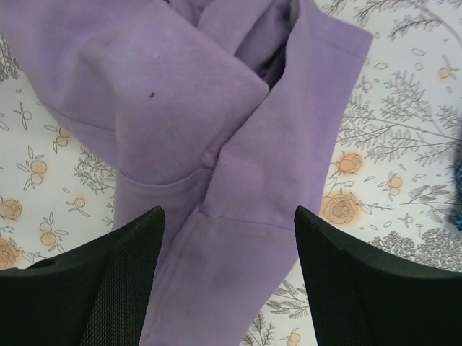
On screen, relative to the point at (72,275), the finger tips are higher.
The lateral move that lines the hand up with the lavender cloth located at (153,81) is 3.7 centimetres left.
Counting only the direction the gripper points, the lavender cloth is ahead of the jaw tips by 4.3 centimetres.
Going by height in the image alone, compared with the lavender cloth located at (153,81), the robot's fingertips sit lower.
